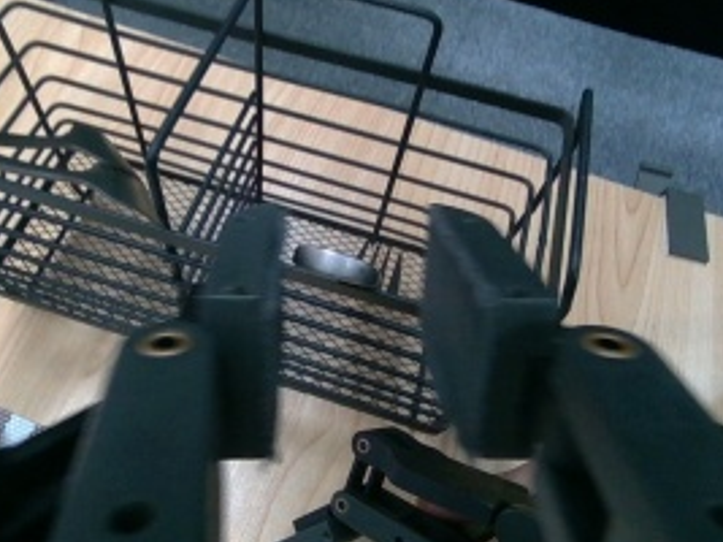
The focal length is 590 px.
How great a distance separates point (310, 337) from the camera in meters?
0.270

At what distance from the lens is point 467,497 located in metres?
0.176

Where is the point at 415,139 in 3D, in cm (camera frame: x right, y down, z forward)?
(3.0, -7.5, 33.8)

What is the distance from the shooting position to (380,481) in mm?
207

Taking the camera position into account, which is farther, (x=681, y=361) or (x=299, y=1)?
(x=299, y=1)

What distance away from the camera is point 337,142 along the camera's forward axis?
0.329 meters

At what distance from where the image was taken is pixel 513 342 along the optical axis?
0.267ft

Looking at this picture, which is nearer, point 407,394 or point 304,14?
point 407,394

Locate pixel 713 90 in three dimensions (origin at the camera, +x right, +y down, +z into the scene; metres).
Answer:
(0.744, -0.383, 1.295)

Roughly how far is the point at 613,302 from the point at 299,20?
3.765 feet

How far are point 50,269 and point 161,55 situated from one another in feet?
0.514

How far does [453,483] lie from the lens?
7.11 inches

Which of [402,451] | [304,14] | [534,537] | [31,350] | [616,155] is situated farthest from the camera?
[304,14]

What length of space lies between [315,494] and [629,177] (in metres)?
1.085

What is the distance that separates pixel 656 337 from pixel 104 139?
26.8 cm

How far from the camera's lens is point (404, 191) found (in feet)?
1.052

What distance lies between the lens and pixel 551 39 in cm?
130.9
